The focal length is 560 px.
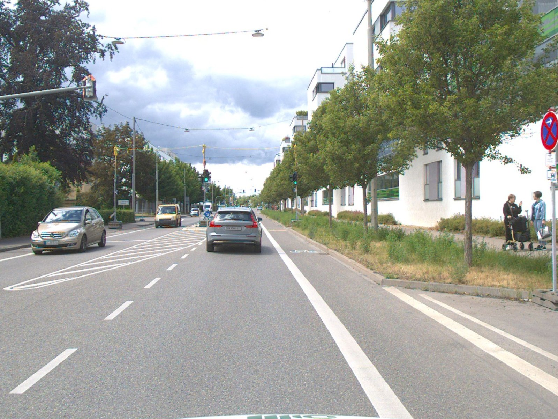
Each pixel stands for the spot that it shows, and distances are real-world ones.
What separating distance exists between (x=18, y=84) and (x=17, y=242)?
1982 centimetres

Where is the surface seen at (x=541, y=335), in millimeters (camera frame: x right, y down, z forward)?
(3197, 1461, 6970)

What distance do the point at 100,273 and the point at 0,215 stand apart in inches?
580

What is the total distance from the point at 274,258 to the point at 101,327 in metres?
10.0

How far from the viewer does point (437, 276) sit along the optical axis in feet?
36.7

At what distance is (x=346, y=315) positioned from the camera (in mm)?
8228

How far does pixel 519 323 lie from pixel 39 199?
2783cm

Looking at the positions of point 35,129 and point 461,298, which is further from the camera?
point 35,129

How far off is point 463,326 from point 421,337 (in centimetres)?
81

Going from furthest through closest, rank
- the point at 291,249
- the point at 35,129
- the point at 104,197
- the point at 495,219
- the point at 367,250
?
the point at 104,197 → the point at 35,129 → the point at 495,219 → the point at 291,249 → the point at 367,250

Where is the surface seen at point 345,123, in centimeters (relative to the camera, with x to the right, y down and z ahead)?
(247, -306, 2117)

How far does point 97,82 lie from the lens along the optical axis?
69.5ft

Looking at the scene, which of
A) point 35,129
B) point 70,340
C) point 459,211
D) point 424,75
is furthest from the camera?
point 35,129

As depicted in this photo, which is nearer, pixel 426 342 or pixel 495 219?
pixel 426 342

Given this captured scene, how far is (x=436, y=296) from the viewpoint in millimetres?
9884

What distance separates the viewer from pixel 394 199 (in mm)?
45126

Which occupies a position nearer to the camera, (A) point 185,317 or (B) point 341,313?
(A) point 185,317

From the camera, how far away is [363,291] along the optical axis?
10541 millimetres

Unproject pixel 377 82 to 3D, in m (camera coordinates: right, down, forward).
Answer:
(2.11, -2.61, 12.18)

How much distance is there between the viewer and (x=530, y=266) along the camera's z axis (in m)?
11.3

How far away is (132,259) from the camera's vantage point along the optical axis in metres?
16.4

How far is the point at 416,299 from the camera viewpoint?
31.7 feet

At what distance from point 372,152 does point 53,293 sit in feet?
43.8
